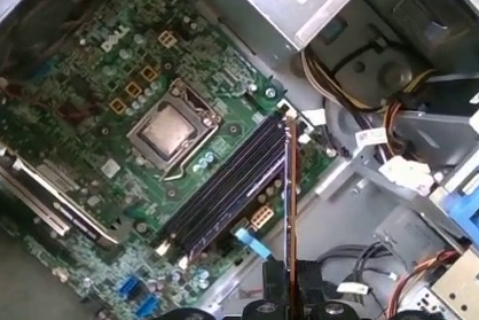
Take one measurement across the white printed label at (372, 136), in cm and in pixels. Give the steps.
Physical size ≈ 2.2 cm
Opposite edges: (357, 139), (385, 134)
Size in pixels = √((385 - 357)² + (139 - 134)²) = 28 px
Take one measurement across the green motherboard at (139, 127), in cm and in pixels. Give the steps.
Physical size ≈ 24.3 cm
Opposite edges: (26, 245), (227, 38)
Size in pixels = √((227 - 26)² + (245 - 38)²) = 289 px
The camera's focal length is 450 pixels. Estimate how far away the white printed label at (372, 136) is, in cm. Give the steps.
Distance from the camera = focal length · physical size / size in pixels = 450 · 2.2 / 28 = 35.4 cm
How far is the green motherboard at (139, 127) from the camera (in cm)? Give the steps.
Distance from the camera = focal length · physical size / size in pixels = 450 · 24.3 / 289 = 37.8 cm
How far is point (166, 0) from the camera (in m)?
0.369
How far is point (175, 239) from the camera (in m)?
0.380
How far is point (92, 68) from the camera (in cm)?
37.1
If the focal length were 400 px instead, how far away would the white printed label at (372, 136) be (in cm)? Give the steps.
Distance from the camera = focal length · physical size / size in pixels = 400 · 2.2 / 28 = 31.4 cm
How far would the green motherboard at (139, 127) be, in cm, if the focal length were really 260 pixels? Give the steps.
Distance from the camera = focal length · physical size / size in pixels = 260 · 24.3 / 289 = 21.9 cm
